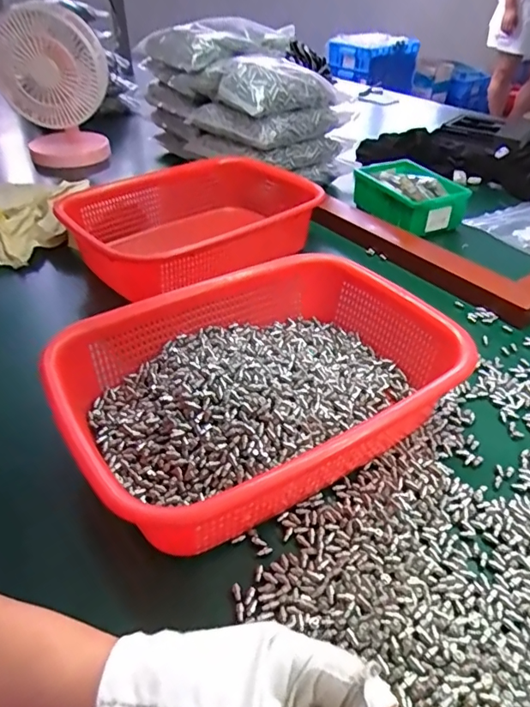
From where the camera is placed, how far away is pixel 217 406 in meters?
0.355

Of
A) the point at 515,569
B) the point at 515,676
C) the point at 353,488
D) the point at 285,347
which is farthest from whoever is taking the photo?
the point at 285,347

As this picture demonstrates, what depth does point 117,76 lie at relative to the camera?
1130mm

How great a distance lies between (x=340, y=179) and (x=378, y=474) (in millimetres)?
595

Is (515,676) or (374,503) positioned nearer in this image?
(515,676)

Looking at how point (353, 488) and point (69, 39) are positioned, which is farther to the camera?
point (69, 39)

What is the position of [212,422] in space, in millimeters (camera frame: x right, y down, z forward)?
(-37, 49, 351)

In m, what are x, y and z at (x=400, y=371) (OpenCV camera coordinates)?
(0.120, 0.015, 0.438)

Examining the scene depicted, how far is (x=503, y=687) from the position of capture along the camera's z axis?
25.1 centimetres

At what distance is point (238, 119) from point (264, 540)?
60.9 cm

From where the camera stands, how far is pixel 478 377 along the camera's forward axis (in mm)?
443

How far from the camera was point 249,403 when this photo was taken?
1.173ft

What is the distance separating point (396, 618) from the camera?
0.272 metres

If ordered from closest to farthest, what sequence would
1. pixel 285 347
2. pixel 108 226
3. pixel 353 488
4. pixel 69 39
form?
1. pixel 353 488
2. pixel 285 347
3. pixel 108 226
4. pixel 69 39

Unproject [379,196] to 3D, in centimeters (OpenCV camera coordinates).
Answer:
(16.3, -22.2, 70.8)

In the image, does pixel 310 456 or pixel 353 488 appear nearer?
pixel 310 456

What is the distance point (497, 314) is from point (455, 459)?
0.224 metres

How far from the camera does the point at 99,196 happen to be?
0.623 meters

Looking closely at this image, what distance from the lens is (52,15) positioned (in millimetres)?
848

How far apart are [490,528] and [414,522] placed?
49 mm

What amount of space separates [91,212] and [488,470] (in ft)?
1.690

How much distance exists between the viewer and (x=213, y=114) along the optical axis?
758 mm

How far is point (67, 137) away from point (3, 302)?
454mm
